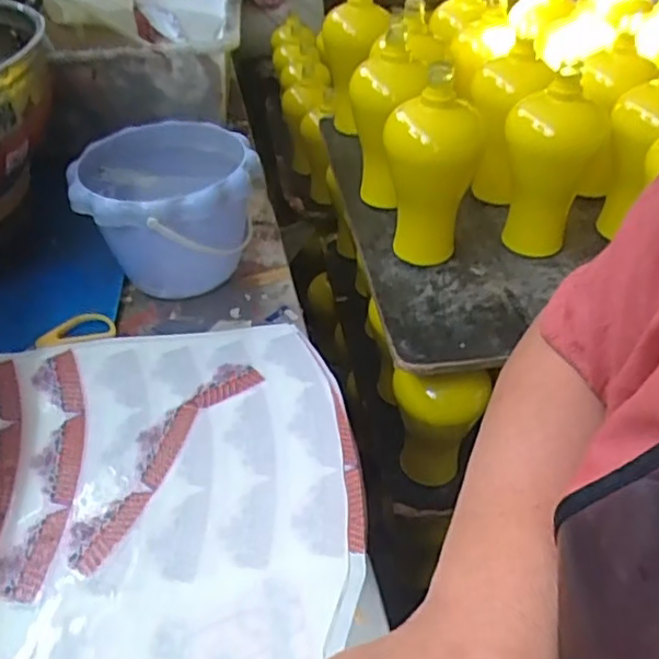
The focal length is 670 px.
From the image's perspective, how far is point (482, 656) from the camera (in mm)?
249

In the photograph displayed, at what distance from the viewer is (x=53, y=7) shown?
2.158ft

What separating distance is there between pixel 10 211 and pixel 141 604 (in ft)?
1.319

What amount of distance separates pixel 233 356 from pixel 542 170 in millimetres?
400

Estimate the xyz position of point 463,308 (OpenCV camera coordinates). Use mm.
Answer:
(141, -22, 704)

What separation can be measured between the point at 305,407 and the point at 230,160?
0.240 metres

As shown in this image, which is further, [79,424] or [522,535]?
[79,424]

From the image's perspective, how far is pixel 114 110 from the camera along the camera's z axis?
2.469 feet

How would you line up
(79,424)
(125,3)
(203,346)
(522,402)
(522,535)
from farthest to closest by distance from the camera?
(125,3), (203,346), (79,424), (522,402), (522,535)

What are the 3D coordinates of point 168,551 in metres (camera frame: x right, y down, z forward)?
(-0.099, 0.136, 0.412)

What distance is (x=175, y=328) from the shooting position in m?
0.584

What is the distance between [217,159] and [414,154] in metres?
0.197

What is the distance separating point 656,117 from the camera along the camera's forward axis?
69.0 cm

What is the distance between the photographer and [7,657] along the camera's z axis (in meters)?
0.365

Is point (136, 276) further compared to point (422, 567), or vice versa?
point (422, 567)

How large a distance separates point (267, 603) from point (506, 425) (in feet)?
0.559

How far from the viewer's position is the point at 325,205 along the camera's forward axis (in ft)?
4.662

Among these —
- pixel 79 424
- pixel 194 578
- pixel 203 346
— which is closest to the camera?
pixel 194 578

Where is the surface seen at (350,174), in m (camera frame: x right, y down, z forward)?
(0.027, -0.198, 0.858)

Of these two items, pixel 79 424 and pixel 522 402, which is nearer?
pixel 522 402

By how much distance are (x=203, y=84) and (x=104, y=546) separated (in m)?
0.499

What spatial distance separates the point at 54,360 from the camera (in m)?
0.531

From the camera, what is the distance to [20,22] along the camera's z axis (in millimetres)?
607
